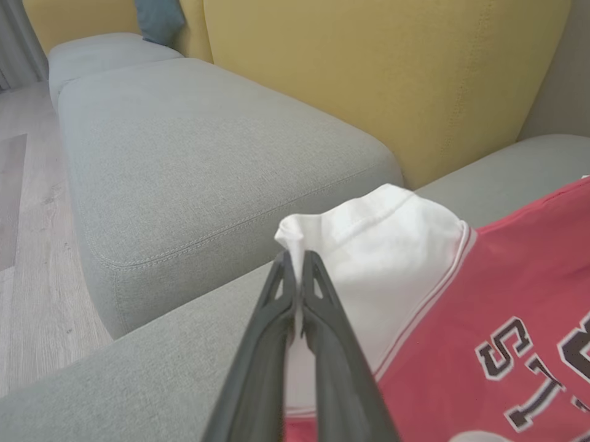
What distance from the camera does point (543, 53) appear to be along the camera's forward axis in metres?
0.543

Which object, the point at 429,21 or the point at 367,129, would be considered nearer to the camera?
the point at 429,21

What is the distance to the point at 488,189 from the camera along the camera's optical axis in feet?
1.283

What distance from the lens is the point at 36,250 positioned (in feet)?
2.887

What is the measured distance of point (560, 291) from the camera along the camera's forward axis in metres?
0.236

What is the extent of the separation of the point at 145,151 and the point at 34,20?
85.32 inches

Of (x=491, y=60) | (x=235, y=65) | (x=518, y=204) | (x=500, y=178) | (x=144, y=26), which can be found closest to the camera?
(x=518, y=204)

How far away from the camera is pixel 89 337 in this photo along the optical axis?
0.651 metres

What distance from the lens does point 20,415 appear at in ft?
0.705

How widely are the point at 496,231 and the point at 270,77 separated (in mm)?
868

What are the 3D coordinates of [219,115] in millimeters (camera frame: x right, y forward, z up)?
(-158, 643, 222)

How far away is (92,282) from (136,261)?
8.4cm

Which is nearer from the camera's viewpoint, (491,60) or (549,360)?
(549,360)

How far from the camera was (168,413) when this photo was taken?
0.199 meters

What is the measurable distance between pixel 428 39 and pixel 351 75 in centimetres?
19.1

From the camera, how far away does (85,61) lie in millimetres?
1259

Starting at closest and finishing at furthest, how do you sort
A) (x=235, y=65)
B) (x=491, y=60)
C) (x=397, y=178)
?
(x=491, y=60) → (x=397, y=178) → (x=235, y=65)

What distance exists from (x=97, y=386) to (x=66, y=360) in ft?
1.737

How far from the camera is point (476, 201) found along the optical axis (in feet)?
1.217

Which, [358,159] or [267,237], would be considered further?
[358,159]

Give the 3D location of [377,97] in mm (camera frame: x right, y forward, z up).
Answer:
(168, 616, 251)

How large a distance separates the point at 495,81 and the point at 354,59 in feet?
0.884

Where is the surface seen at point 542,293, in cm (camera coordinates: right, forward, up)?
(20.2, 23.4, -5.9)
